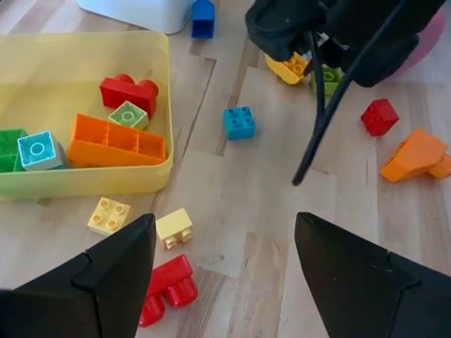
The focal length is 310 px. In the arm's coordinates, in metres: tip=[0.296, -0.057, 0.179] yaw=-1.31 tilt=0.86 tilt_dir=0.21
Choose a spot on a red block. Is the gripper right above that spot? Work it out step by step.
Red block: at (167, 287)
Spot straight below the gripper: (201, 295)
Gap right in the picture ≈ -0.029 m
Gap up in the picture ≈ 0.003 m
Picture right, in the arm's axes = (cos(yaw), sin(yaw)) = (cos(-1.31), sin(-1.31)) = (0.258, -0.966)
Picture up, in the arm's axes = (-sin(yaw), cos(yaw)) = (0.966, 0.258)
Move = gap right × picture right + gap up × picture up = -0.029 × (0.258, -0.966) + 0.003 × (0.966, 0.258) = (-0.005, 0.029) m
New position = tip + move = (0.296, -0.057) + (-0.005, 0.029) = (0.291, -0.028) m
Length of the move = √((-0.005)² + 0.029²) = 0.029 m
Lined up (within 0.02 m)? 0.029 ≥ 0.02, so no
